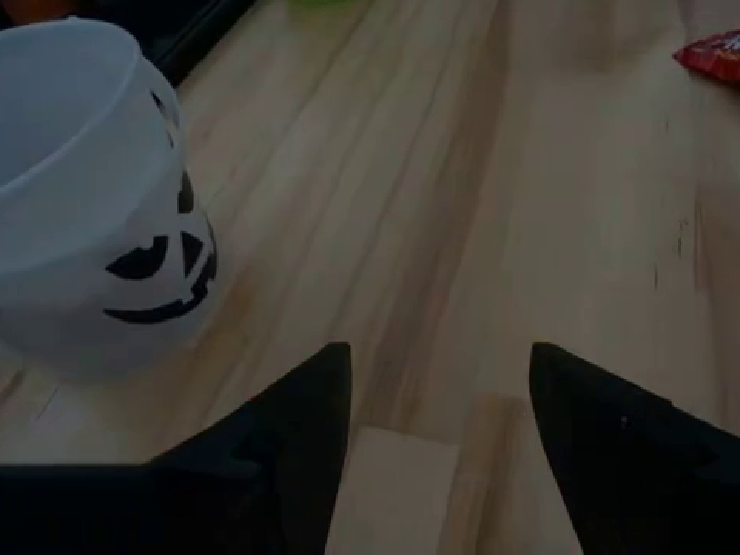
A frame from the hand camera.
> Is the horizontal gap from the white bucket at (x=62, y=253) to the left edge bigger than half the image width? Return JSON.
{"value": "no"}
> If only the left half of the picture were kept, would the part of the white bucket at (x=62, y=253) be cropped out? Return JSON.
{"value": "no"}
